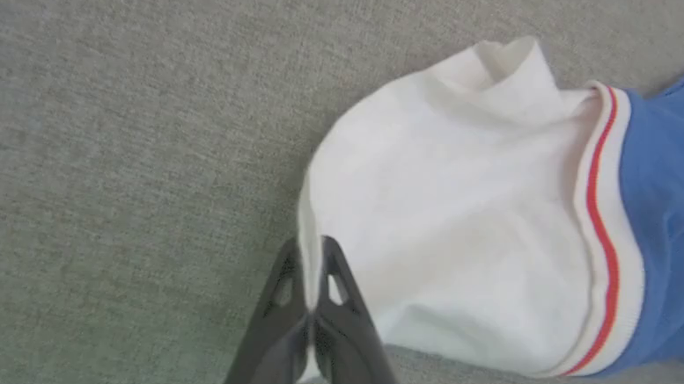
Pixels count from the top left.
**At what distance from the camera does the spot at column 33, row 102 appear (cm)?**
9.8 cm or so.

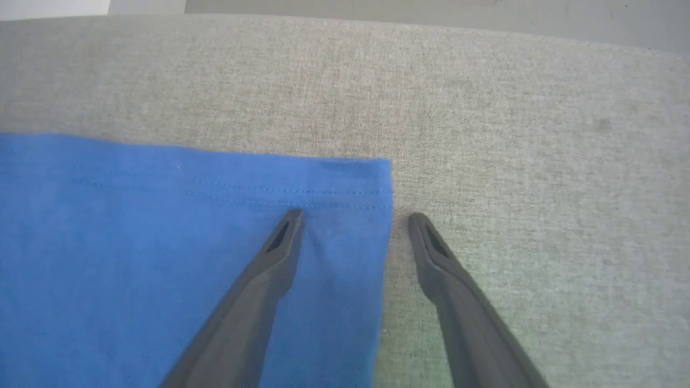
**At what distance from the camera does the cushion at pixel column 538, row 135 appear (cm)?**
12.1 cm or so.

